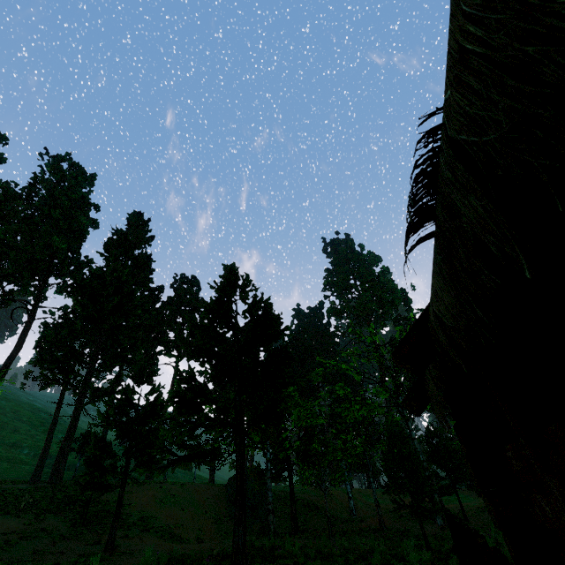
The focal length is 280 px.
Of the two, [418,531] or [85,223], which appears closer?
[418,531]

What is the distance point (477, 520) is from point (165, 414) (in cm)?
2332

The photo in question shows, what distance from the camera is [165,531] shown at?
17.7 meters

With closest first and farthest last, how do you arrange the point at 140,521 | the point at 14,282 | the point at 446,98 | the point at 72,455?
the point at 446,98 → the point at 140,521 → the point at 14,282 → the point at 72,455

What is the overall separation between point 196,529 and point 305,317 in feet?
170

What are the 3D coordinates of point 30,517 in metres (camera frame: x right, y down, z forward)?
(-14.58, 13.61, 16.34)

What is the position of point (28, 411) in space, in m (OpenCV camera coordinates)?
(-50.68, 25.82, 56.41)

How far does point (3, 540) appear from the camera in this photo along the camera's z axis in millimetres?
13328

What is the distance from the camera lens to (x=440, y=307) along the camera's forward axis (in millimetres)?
1986

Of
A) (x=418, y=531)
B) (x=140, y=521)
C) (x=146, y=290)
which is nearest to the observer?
(x=418, y=531)

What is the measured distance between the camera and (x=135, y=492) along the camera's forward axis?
21.9m

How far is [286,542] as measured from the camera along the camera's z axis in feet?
24.9

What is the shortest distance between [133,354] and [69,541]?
61.4 ft

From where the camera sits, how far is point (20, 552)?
12430 millimetres

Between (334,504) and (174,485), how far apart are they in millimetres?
19607

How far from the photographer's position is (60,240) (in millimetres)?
25891

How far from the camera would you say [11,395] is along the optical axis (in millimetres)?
64938

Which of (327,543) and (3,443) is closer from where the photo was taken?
(327,543)

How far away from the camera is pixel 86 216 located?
34562 millimetres

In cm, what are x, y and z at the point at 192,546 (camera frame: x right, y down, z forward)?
(-471, 1378, 1472)

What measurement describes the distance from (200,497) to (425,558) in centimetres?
2229

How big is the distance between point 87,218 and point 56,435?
133ft

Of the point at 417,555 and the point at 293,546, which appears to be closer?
the point at 417,555
